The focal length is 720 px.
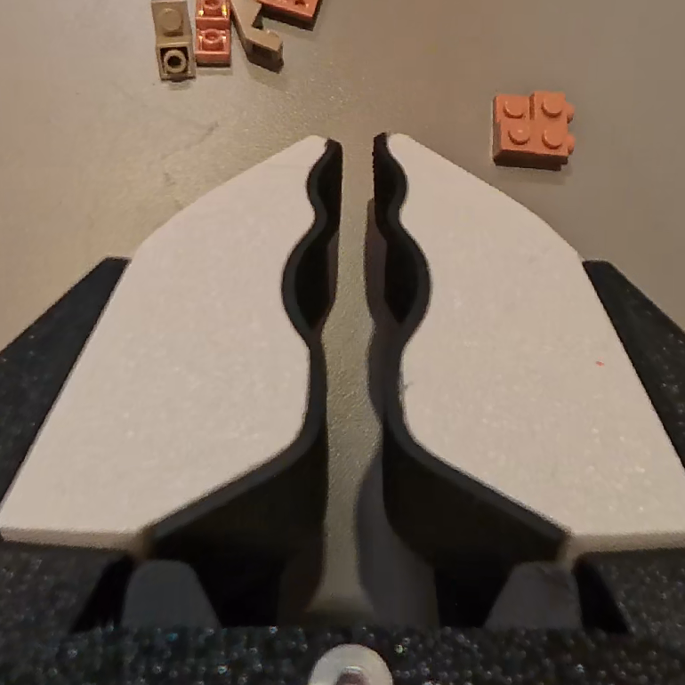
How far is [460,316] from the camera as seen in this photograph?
0.087m

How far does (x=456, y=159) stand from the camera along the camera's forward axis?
0.161 m

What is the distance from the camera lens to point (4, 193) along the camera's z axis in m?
0.150

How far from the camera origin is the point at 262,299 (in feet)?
0.291

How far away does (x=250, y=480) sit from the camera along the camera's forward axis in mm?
71

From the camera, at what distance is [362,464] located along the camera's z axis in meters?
0.151

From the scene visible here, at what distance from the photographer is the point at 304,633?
0.189 feet

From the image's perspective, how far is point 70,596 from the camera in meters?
0.064
